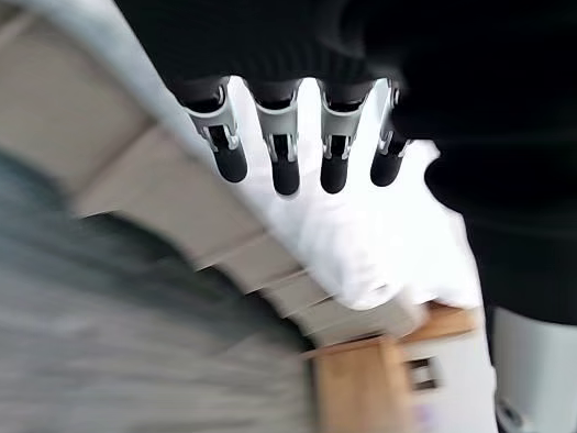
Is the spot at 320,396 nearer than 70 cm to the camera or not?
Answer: no
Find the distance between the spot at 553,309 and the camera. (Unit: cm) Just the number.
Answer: 6.2
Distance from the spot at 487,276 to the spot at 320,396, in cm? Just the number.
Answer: 158.0
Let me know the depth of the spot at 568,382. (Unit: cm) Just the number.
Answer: 6.7
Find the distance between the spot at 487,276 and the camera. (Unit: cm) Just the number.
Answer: 7.0
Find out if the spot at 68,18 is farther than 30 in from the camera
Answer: no
